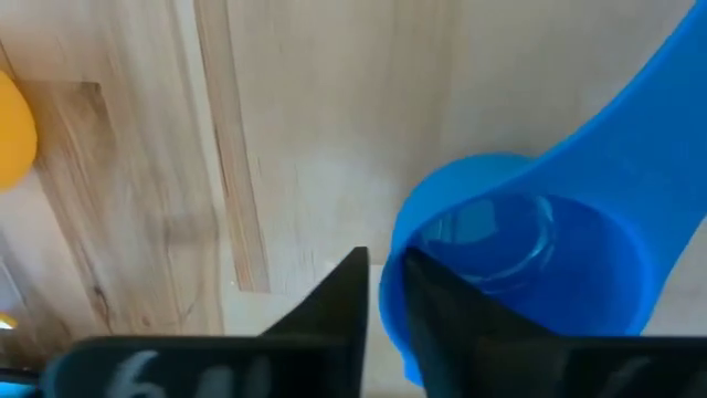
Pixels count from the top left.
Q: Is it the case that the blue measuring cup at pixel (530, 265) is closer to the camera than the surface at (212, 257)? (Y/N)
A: Y
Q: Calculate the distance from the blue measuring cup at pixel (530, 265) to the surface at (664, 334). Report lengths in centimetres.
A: 9.6 cm
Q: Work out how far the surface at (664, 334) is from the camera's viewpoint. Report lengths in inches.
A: Maybe 6.5 in.
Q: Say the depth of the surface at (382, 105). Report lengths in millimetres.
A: About 130 mm from the camera.
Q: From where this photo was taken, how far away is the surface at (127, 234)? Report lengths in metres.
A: Approximately 0.171 m.
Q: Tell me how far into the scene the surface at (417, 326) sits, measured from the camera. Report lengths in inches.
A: Depth: 3.5 in.
